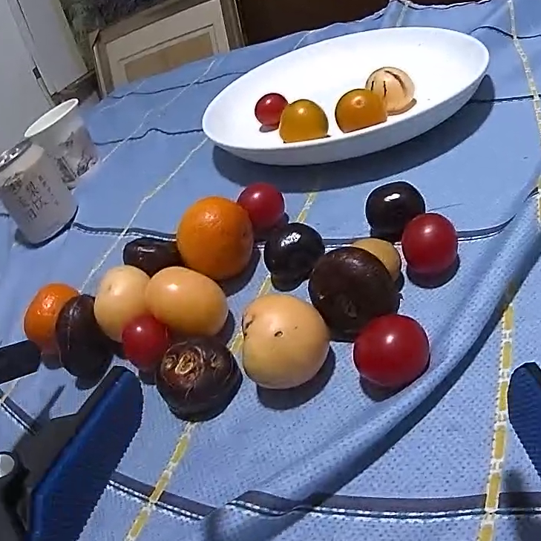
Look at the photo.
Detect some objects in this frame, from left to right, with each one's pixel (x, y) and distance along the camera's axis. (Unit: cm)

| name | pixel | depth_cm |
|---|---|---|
| white paper cup | [62, 132] | 42.2 |
| yellow round fruit | [119, 297] | 22.7 |
| red tomato | [145, 339] | 21.0 |
| yellow round fruit | [188, 302] | 21.5 |
| red tomato | [264, 205] | 27.6 |
| red tomato | [269, 109] | 38.3 |
| yellow round fruit | [286, 343] | 17.9 |
| yellow round fruit | [303, 119] | 32.4 |
| orange cherry tomato | [361, 108] | 30.9 |
| yellow round fruit | [385, 251] | 22.0 |
| red tomato | [391, 352] | 17.1 |
| yellow round fruit | [397, 90] | 34.1 |
| red tomato | [430, 240] | 21.3 |
| white oval plate | [446, 67] | 39.2 |

